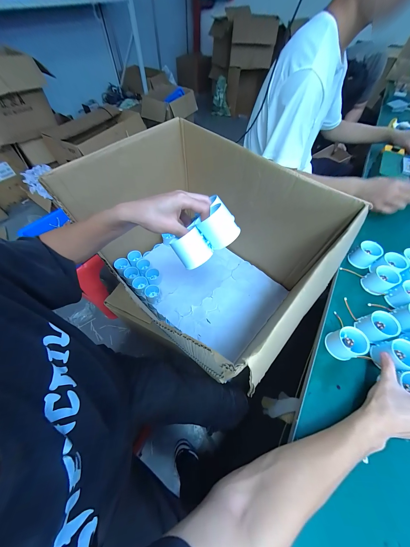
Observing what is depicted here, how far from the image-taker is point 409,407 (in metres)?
0.289

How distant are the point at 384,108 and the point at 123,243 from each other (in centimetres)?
170.6

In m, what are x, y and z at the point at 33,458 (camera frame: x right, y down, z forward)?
(-0.161, 0.173, 0.176)

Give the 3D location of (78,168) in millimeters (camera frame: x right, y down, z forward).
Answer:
(-288, -239, 430)

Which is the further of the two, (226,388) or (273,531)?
(226,388)

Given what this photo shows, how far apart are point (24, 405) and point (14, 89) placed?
1.714 m

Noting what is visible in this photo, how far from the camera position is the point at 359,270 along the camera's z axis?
1.665 ft

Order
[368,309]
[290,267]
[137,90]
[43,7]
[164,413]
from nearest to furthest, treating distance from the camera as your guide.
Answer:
[368,309] → [164,413] → [290,267] → [43,7] → [137,90]

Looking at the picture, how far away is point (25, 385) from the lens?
0.199 metres

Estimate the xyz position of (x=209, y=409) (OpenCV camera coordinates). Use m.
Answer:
(0.012, 0.369, 0.510)

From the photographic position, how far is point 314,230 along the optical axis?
1.640 ft

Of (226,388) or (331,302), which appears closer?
(331,302)

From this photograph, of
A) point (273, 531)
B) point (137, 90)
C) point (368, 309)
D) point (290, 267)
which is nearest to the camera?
point (273, 531)

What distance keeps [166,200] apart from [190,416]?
55.3cm

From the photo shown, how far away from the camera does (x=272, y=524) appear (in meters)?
0.212

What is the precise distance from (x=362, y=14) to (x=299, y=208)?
55.9 centimetres

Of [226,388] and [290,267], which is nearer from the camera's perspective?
[226,388]

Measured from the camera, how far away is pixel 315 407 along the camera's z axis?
341 mm

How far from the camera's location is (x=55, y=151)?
1388 mm

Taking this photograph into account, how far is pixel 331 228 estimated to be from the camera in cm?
46.3

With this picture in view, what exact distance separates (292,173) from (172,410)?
0.670 meters

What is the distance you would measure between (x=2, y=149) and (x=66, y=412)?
190.9 centimetres

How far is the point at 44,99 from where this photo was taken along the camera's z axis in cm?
127.2
